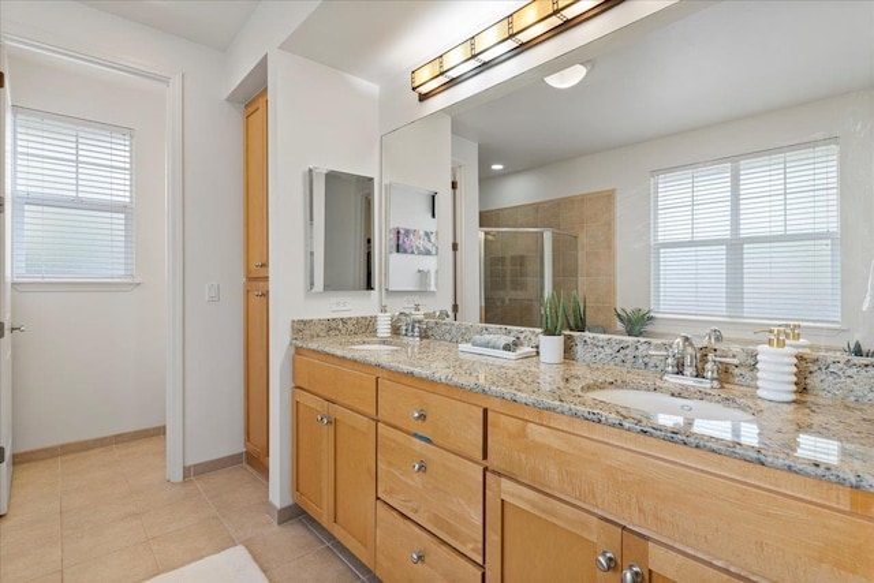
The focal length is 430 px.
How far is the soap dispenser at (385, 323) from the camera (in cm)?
231.6
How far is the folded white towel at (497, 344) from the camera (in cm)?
166.5
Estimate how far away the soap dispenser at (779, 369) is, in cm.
103.8
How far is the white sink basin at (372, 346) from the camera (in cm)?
200.2
